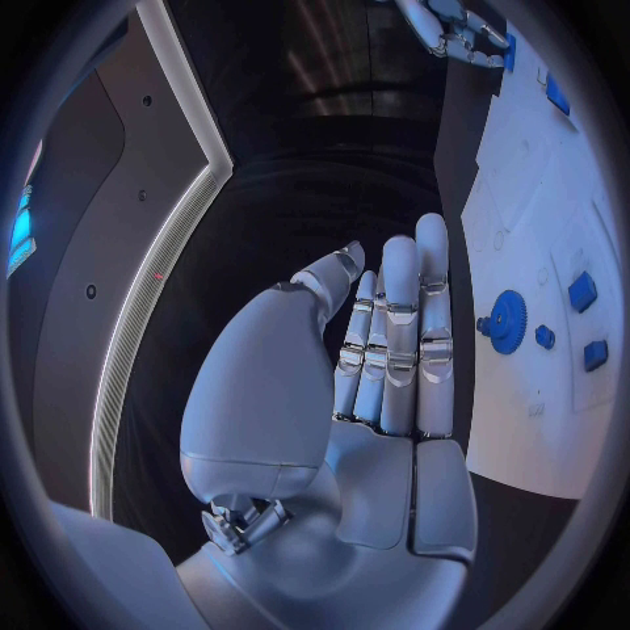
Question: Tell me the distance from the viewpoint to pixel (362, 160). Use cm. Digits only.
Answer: 97.3

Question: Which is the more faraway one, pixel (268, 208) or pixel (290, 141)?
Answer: pixel (290, 141)

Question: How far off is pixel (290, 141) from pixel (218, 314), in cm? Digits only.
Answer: 128.4

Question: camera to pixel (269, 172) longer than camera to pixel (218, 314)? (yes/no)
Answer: yes

